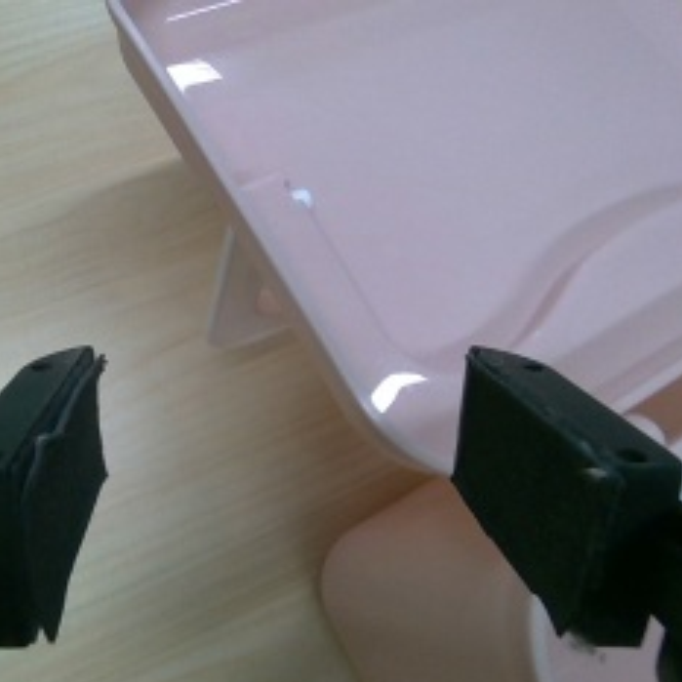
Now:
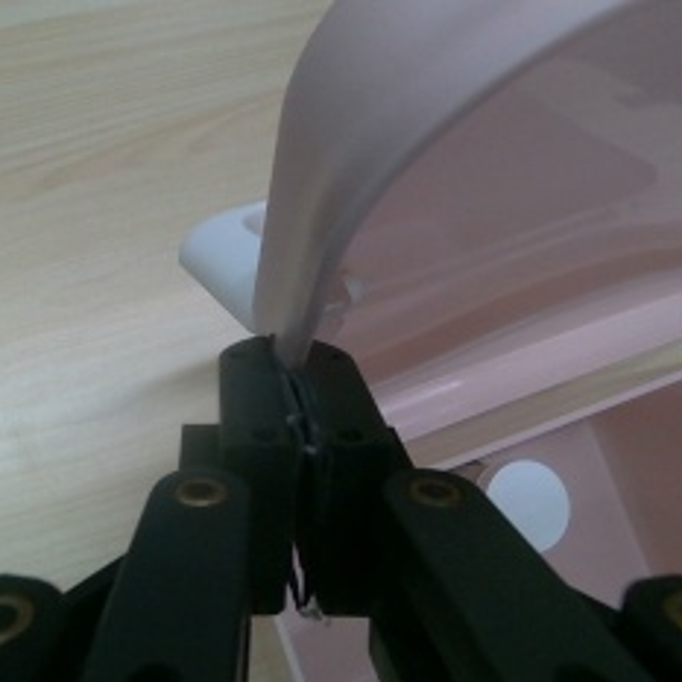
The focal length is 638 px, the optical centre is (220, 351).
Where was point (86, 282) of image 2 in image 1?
[32, 228]
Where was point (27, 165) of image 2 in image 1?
out of view
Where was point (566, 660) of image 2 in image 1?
on the gripper
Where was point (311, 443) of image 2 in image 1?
on the gripper
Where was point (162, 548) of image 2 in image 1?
on the gripper
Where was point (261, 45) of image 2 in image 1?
out of view
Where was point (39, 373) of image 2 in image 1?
out of view
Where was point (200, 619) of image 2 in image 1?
on the gripper
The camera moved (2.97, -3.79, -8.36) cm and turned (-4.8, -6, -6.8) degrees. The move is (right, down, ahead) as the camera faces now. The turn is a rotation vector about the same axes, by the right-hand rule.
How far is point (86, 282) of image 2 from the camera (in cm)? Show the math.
Match in image 1: (32, 228)
Lens distortion: small
Without the rotation = (32, 228) rotated by (4.8, 6, 6.8) degrees = (118, 158)
Disparity in y = 158 - 282 = -124 px
Pixels from centre = 158 - 351 = -193 px
Depth = (focal length · move down - pixels from centre · move ahead) / disparity = (638 · (-3.79) - (-193) · (-8.36)) / (-124) = (-2418.02 - 1613.48) / (-124) = -4031.5 / (-124) = 32.5 cm
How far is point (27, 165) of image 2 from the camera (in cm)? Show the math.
Match in image 1: out of view, so can't triangulate
Depth by eye ≈ 33.1 cm
